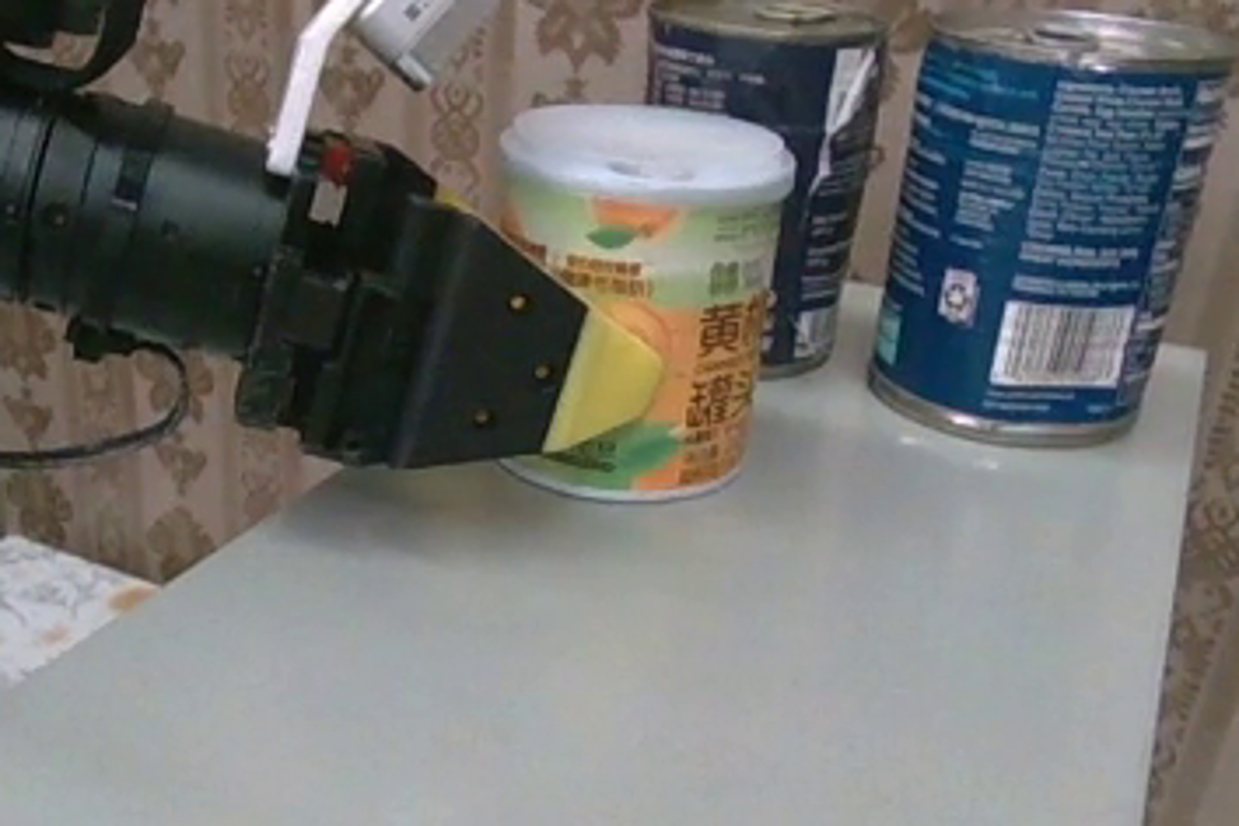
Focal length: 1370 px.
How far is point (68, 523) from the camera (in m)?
1.039
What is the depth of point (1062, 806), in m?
0.257
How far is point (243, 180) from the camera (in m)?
0.304
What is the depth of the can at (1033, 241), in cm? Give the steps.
Real size: about 12.3 cm
Endpoints: (984, 440), (1090, 16)
Size in the image = sqrt((1090 - 984)^2 + (440 - 16)^2) = 437 px
Depth = focal length * real size / size in the image = 1370 * 12.3 / 437 = 38.6 cm
